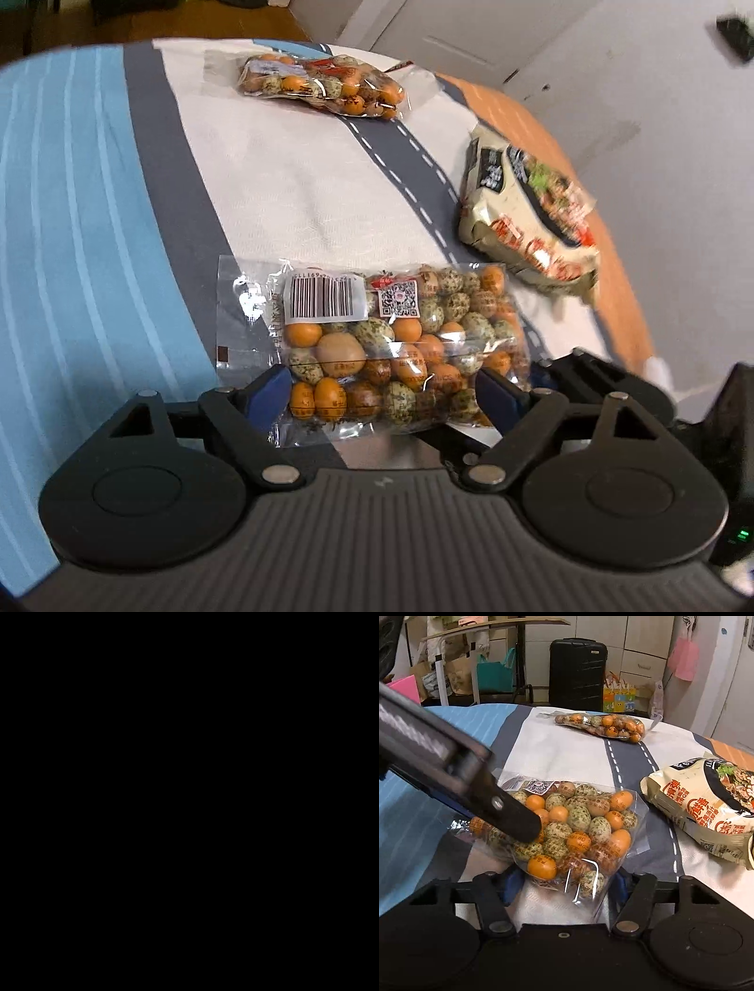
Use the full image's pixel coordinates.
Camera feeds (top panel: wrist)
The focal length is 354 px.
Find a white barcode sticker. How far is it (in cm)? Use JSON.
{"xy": [323, 297], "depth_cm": 16.0}
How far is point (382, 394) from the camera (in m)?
0.152
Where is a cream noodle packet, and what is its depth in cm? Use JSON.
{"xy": [528, 208], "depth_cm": 25.8}
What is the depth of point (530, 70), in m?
1.404
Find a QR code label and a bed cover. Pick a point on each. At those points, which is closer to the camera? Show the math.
QR code label: at (399, 298), depth ≈ 17.1 cm
Bed cover: at (283, 189), depth ≈ 19.7 cm
Compare the depths: 17.1 < 19.7
Answer: QR code label
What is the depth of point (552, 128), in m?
1.450
